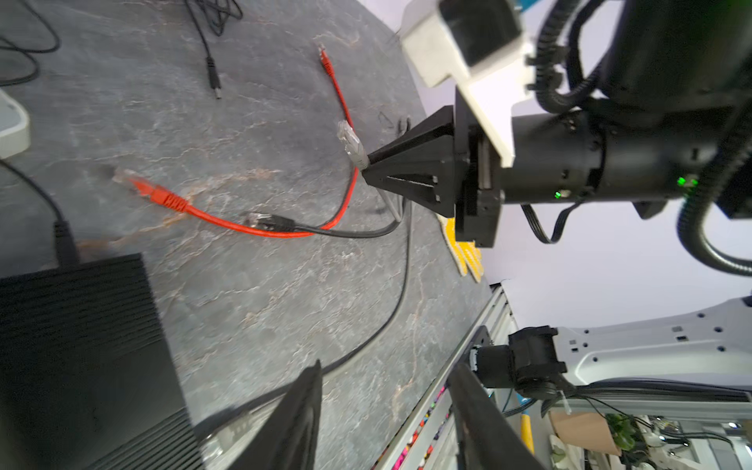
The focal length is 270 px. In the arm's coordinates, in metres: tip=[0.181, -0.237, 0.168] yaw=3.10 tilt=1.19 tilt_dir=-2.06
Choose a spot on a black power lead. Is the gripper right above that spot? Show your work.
Black power lead: at (66, 252)
Spot straight below the gripper: (212, 393)
Error right in the image ≈ -0.097 m
Error up in the image ≈ 0.060 m
Image right, in the arm's axes = (cos(yaw), sin(yaw)) = (cos(3.10), sin(3.10)) = (-0.999, 0.042)
Image up, in the arm's axes = (-sin(yaw), cos(yaw)) = (-0.042, -0.999)
Move = error right · image right + error up · image up = -0.097 · (-0.999, 0.042) + 0.060 · (-0.042, -0.999) = (0.094, -0.064) m
Goal = tip + move = (0.181, -0.237) + (0.094, -0.064) = (0.275, -0.301) m
Distance to move = √(0.094² + (-0.064)²) = 0.114 m
Lined up (within 0.02 m)? 0.114 ≥ 0.02, so no
